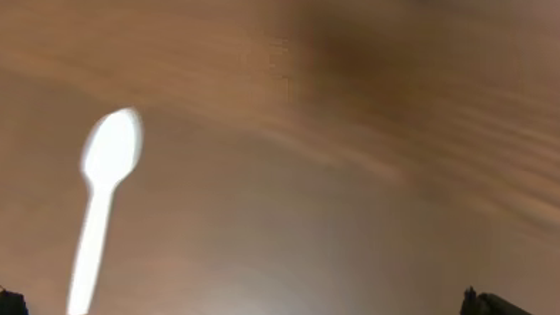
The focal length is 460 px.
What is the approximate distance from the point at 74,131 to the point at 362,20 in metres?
0.258

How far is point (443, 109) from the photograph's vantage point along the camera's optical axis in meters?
0.364

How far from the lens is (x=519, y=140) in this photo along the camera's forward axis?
35.7cm

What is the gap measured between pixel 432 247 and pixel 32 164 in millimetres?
332

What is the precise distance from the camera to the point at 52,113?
38.7 centimetres

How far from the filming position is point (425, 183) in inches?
14.06

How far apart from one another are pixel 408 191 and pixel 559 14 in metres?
0.178

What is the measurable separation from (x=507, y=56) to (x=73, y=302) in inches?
15.47

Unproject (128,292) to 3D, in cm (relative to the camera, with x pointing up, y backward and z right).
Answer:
(-10.8, -36.0, -12.1)

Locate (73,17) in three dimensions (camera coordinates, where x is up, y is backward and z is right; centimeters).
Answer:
(12.5, -39.9, -18.6)

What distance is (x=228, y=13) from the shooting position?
0.388 meters

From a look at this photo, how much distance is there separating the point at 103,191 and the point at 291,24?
0.682ft

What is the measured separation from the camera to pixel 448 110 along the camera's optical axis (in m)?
0.364

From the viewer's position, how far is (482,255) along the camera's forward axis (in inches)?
13.67

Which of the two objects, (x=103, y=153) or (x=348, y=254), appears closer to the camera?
(x=348, y=254)

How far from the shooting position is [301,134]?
36.9cm

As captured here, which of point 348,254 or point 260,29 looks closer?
point 348,254

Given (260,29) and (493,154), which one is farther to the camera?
(260,29)

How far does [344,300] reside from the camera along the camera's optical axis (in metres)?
0.349

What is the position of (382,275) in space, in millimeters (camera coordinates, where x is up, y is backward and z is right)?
(-87, -350, 75)

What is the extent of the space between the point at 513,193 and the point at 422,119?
0.084 m
